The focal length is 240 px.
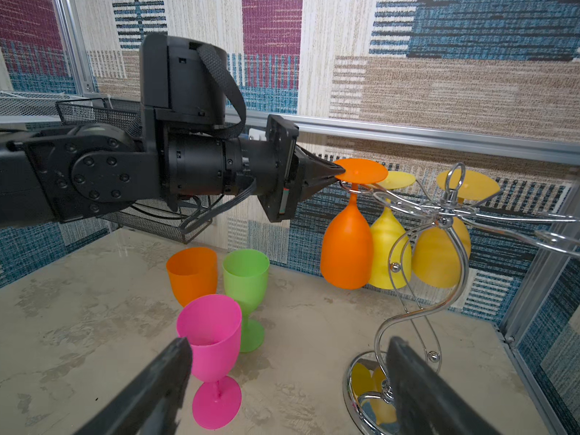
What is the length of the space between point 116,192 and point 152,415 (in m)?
0.163

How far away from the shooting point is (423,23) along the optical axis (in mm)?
439

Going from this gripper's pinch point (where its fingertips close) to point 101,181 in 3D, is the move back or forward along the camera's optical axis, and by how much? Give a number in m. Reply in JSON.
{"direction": "forward", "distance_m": 0.083}

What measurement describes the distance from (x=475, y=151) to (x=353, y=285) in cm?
32.7

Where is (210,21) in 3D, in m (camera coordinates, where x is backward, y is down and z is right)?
(-0.543, -0.410, -0.178)

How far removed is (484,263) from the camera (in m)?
0.571

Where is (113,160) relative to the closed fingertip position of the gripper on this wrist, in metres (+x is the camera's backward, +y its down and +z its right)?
(-0.085, -0.089, -0.131)

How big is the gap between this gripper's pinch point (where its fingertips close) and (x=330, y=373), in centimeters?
42.2

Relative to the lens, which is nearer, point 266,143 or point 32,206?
point 32,206

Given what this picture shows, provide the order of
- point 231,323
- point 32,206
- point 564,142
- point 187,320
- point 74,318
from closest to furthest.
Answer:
point 32,206, point 187,320, point 231,323, point 564,142, point 74,318

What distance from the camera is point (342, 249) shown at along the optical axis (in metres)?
0.347

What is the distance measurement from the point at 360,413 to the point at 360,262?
22.8 centimetres

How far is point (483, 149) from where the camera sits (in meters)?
0.441

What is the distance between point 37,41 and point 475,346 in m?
1.224

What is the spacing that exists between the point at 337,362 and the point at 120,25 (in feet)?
2.936

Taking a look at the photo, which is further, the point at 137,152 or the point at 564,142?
the point at 564,142

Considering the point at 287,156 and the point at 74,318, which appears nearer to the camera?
the point at 287,156

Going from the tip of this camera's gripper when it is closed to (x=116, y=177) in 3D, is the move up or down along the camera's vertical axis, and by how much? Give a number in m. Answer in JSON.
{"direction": "up", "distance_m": 0.078}

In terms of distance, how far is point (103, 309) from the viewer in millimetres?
536

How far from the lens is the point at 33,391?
1.270ft

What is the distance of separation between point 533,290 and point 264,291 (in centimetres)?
57.6

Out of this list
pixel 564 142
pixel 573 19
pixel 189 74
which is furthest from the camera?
pixel 564 142

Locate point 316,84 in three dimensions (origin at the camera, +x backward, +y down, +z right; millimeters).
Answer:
(-533, -271, 58)

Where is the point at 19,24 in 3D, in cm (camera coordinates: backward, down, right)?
(-56.5, -42.4, -63.9)

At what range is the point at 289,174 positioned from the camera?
0.266m

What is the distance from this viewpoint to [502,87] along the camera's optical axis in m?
0.447

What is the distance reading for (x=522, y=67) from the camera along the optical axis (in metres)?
0.429
